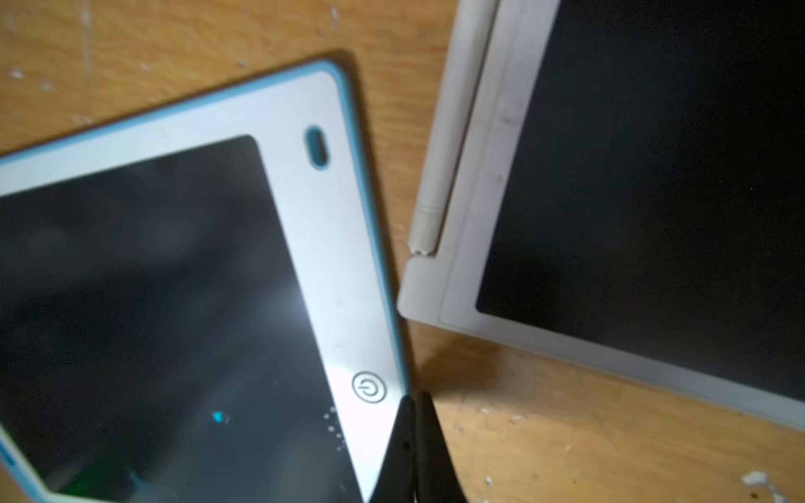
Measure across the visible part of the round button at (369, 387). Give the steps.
Physical size ≈ 1.3 cm
Edge pixels: (356, 374), (382, 400)
Size in pixels = √((382 − 356)² + (400 − 374)²) = 37 px
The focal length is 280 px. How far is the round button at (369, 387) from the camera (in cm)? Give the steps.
Depth = focal length × physical size ÷ size in pixels = 280 × 1.3 ÷ 37 = 9.8 cm
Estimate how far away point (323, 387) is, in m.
0.107
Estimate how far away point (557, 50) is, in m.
0.060
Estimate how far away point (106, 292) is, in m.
0.109
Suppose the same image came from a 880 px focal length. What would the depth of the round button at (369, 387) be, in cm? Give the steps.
Depth = focal length × physical size ÷ size in pixels = 880 × 1.3 ÷ 37 = 30.9 cm
